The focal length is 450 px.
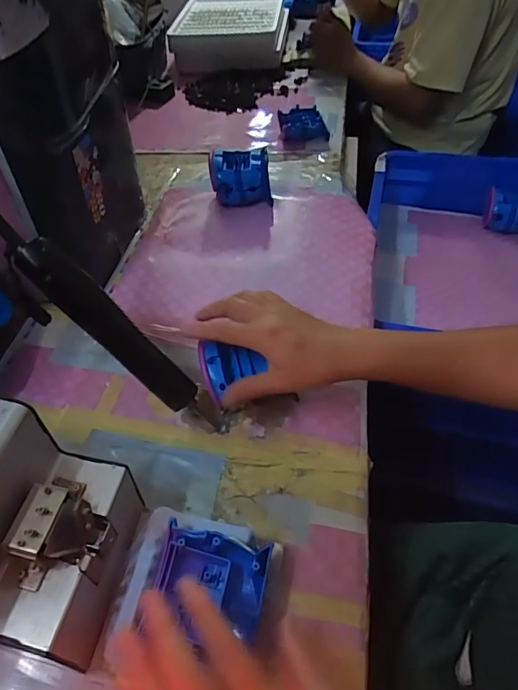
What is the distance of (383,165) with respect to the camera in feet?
2.833

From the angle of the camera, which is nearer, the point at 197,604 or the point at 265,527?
the point at 197,604

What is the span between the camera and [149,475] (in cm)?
40.4

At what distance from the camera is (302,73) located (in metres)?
1.058

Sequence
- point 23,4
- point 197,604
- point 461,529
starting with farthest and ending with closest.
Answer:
point 461,529 > point 23,4 > point 197,604

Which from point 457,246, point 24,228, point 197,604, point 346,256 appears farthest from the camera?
point 457,246

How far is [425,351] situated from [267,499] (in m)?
0.186

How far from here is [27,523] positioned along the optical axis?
0.889ft

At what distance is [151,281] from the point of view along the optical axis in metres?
0.563

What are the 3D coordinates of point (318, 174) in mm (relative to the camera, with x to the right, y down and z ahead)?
(92, -273, 744)

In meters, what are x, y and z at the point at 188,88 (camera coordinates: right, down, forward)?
(-0.164, -0.582, 1.032)

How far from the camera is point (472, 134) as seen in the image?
107.8 centimetres

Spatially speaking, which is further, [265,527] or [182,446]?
[182,446]

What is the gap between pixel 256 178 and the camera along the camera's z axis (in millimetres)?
640

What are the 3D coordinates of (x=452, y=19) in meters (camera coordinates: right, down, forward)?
(0.338, -0.575, 0.854)

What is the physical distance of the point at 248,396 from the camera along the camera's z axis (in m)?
0.397

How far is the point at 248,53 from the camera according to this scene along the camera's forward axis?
1031 millimetres

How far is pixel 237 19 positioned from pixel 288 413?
41.53 inches

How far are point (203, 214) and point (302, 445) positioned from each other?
39.2 centimetres

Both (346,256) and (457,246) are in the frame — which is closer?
(346,256)

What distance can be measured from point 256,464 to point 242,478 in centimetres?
1.9

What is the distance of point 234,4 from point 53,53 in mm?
988

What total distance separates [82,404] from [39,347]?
10.2 centimetres
